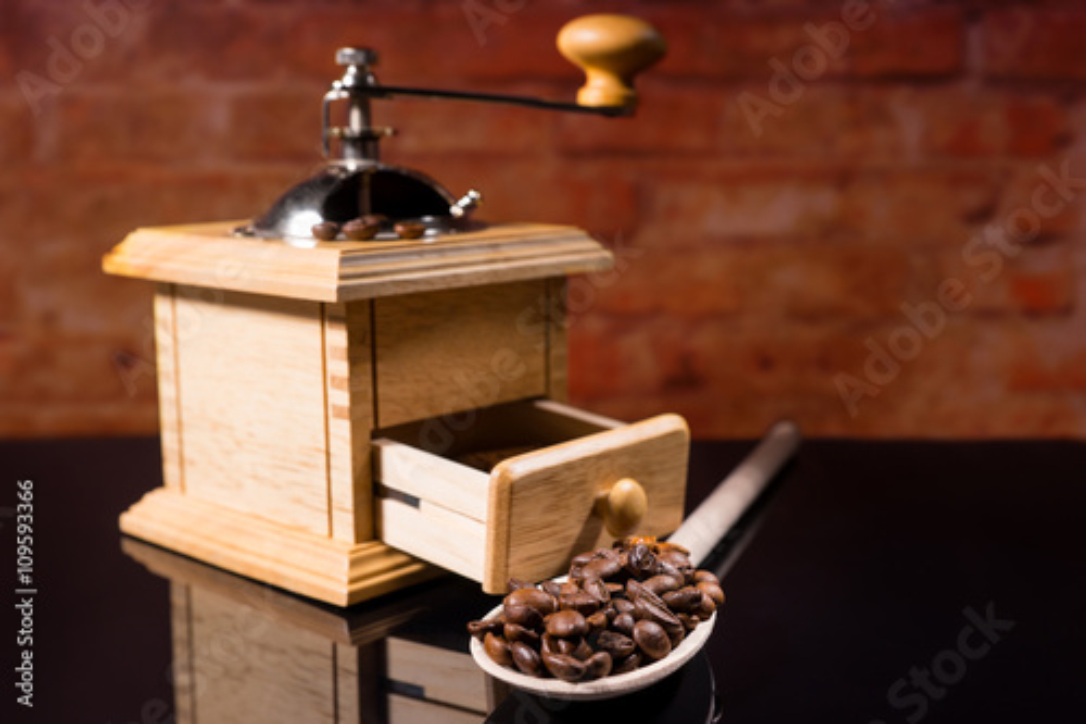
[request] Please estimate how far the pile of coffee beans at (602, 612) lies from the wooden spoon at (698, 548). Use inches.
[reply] 3.4
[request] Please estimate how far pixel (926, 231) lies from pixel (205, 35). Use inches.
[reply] 12.7
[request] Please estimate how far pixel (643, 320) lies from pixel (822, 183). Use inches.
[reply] 3.9
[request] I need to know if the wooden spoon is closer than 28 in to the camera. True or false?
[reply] true
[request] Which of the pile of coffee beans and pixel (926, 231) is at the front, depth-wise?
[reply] pile of coffee beans
